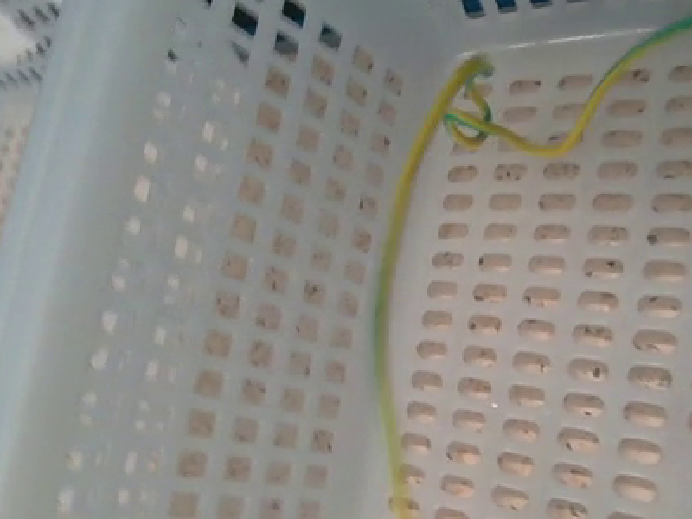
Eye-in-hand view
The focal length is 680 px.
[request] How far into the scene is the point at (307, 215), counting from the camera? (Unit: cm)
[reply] 19.8 centimeters.
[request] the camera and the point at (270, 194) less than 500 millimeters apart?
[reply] Yes.
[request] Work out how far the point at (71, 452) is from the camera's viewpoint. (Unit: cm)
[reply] 14.9 centimeters.
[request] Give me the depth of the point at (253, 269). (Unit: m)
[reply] 0.185 meters.
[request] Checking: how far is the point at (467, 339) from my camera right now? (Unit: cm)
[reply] 19.8 centimeters.
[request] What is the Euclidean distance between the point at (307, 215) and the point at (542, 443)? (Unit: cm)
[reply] 9.2 centimeters.
